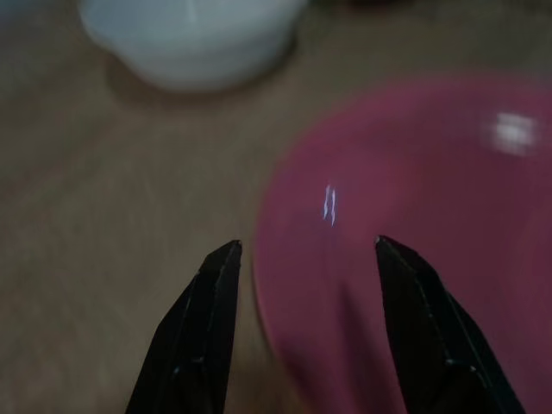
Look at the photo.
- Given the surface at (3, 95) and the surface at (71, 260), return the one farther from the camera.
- The surface at (3, 95)
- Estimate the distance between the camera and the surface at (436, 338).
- 6.9 centimeters
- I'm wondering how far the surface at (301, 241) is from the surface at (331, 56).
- 17.0 centimeters
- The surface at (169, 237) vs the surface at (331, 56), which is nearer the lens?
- The surface at (169, 237)
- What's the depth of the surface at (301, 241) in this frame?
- 15.9 centimeters
